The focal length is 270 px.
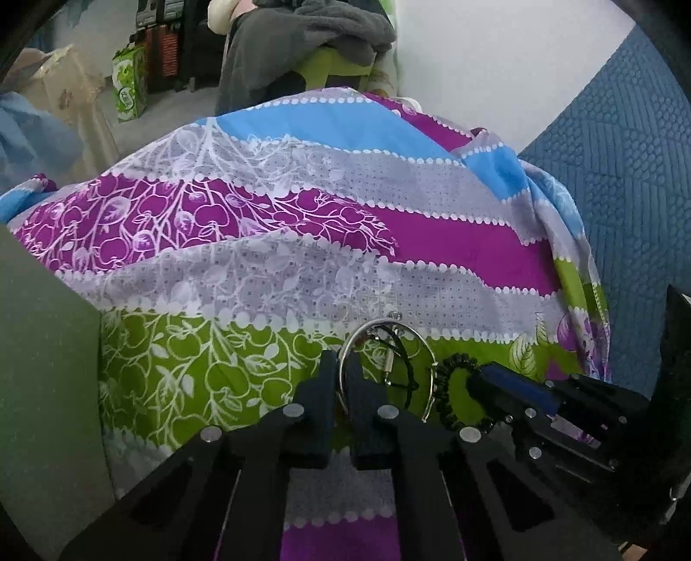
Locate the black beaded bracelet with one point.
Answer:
(454, 388)

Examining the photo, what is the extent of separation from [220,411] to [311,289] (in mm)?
78

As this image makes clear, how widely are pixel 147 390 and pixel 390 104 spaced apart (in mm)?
347

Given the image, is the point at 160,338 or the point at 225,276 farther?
the point at 225,276

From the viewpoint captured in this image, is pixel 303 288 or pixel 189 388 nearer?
pixel 189 388

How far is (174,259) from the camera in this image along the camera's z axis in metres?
0.107

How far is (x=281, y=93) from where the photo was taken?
46.5cm

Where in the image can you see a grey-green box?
[47,388]

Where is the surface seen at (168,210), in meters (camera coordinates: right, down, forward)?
(-0.101, -0.047, 0.128)

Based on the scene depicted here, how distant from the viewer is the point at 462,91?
39.2cm

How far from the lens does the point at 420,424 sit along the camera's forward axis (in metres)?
0.073

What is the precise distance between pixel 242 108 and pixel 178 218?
578 millimetres

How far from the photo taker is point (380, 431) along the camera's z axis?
0.243 feet

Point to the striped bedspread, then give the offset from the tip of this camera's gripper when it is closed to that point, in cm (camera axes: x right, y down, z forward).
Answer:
(302, 241), offset (-2.0, -6.0, 0.7)

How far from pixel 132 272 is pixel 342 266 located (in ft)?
0.375

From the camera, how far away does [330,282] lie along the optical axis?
148 mm

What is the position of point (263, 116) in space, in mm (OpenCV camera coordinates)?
(-68, -155, 194)

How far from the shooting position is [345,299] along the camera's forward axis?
0.152 m

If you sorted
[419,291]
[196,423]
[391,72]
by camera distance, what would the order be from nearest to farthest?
[196,423] → [419,291] → [391,72]

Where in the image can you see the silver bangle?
(426,370)

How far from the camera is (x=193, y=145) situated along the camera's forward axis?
0.148m
